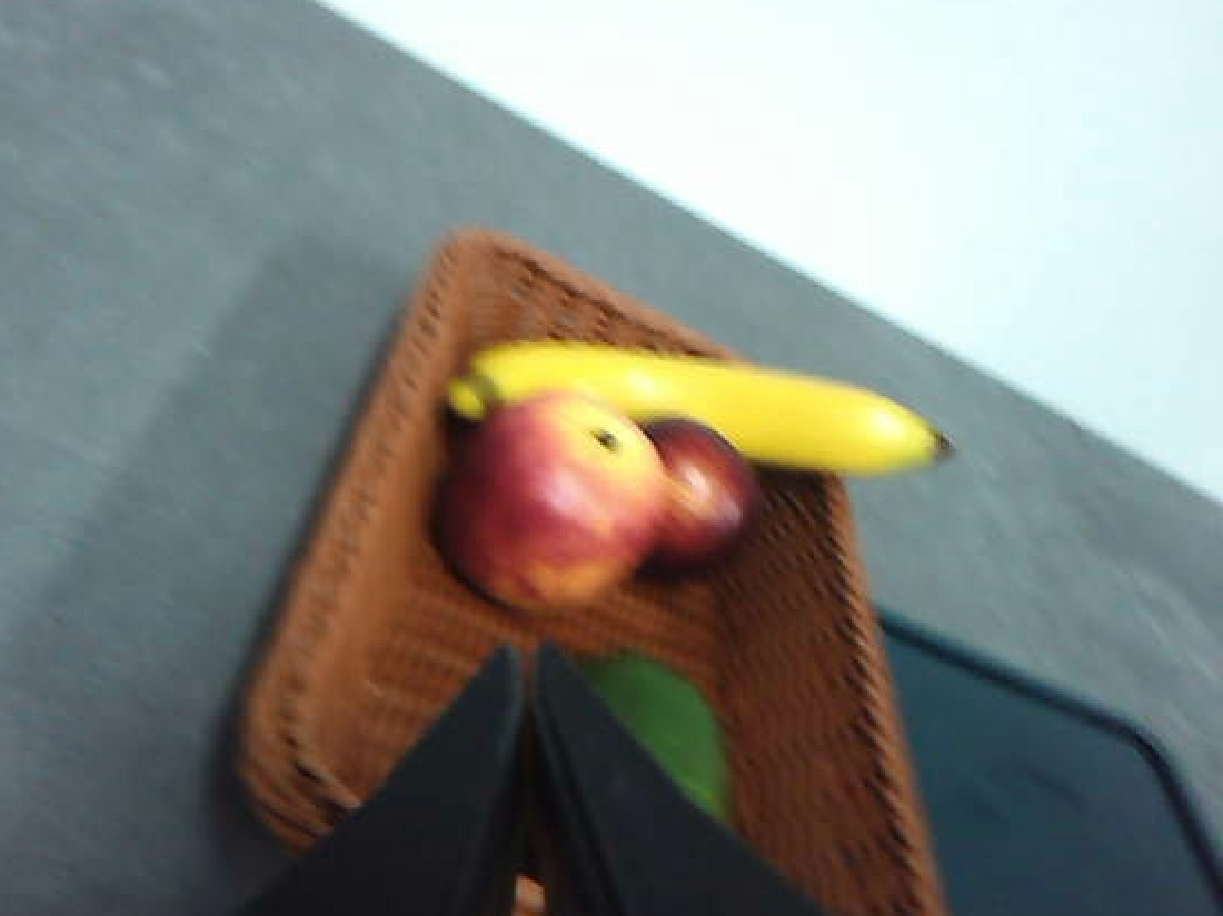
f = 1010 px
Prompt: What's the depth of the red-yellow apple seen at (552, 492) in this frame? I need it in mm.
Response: 313 millimetres

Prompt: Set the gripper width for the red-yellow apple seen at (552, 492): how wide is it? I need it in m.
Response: 0.071 metres

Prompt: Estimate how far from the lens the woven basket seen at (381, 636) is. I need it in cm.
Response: 31.4 centimetres

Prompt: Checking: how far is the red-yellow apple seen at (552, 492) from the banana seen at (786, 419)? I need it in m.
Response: 0.134 metres

